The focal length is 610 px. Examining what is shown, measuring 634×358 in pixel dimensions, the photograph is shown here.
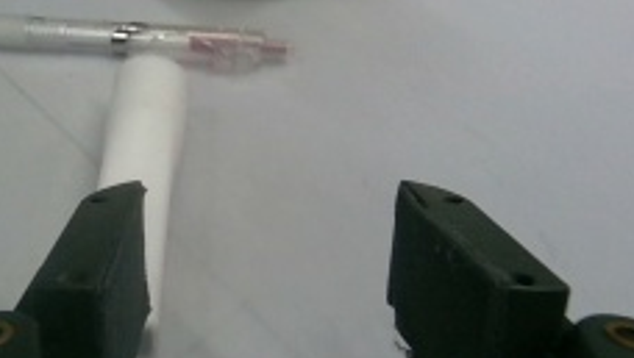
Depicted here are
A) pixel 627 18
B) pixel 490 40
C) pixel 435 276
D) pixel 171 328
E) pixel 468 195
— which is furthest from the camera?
pixel 627 18

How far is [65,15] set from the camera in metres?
0.223

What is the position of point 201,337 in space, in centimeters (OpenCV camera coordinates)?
(-3.0, 4.1, 15.2)

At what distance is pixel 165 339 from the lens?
14.9cm

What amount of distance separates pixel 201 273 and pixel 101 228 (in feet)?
0.280

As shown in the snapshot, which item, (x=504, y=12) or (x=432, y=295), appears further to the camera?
(x=504, y=12)

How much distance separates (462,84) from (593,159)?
52 mm

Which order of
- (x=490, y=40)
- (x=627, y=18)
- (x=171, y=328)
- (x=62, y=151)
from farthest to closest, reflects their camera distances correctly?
(x=627, y=18)
(x=490, y=40)
(x=62, y=151)
(x=171, y=328)

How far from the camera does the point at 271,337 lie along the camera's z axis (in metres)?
0.157

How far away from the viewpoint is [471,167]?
21.3 centimetres

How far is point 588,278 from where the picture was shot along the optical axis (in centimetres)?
19.3

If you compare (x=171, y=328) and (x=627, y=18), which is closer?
(x=171, y=328)

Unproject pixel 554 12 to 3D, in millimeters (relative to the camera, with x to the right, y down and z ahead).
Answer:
(102, -73, 287)

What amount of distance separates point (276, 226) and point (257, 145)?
32mm

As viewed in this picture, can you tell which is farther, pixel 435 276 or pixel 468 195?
pixel 468 195

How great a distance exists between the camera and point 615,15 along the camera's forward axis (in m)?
0.294

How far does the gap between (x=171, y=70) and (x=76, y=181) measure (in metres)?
0.045

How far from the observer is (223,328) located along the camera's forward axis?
155 millimetres

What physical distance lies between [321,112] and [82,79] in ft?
0.279

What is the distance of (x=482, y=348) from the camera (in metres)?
0.078

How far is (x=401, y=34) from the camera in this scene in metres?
0.255

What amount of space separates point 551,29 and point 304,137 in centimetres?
13.4

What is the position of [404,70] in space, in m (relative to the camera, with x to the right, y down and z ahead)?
(0.032, -0.041, 0.240)
